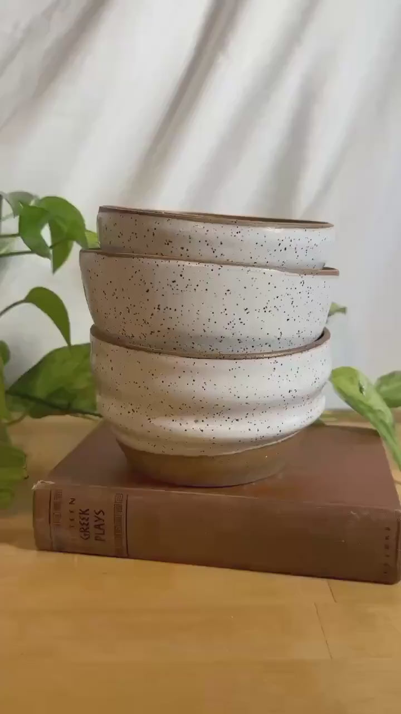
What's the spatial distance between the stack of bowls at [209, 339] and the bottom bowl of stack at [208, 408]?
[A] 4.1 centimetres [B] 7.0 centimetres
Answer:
[A]
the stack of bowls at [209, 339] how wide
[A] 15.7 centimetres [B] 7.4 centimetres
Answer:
[A]
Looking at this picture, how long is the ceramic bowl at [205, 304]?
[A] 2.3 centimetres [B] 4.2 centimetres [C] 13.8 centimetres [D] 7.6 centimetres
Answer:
[C]
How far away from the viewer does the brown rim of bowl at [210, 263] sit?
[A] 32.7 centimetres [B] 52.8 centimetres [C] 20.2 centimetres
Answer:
[B]
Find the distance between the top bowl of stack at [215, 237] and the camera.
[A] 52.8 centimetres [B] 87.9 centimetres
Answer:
[A]
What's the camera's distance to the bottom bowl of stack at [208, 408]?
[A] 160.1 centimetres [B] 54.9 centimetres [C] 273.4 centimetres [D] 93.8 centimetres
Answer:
[B]
